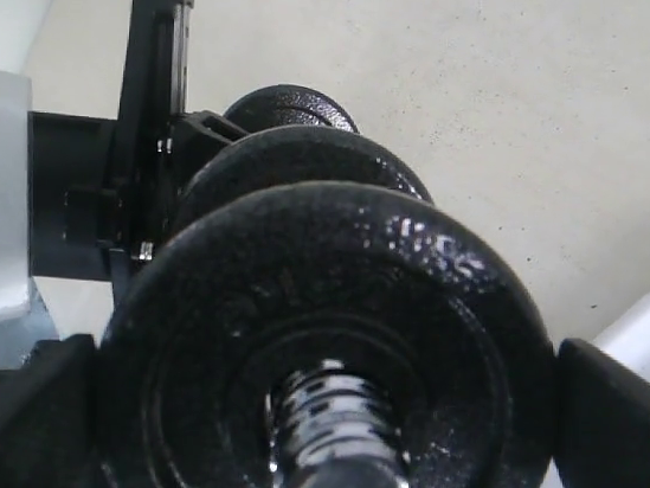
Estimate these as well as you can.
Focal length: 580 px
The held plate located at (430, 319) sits 9.3 centimeters from the camera.
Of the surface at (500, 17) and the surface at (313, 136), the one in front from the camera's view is the surface at (313, 136).
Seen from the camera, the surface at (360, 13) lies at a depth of 40.4 centimeters.
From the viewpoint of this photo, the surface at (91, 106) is 66.0 centimeters away.
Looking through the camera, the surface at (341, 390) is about 9.2 centimeters away.
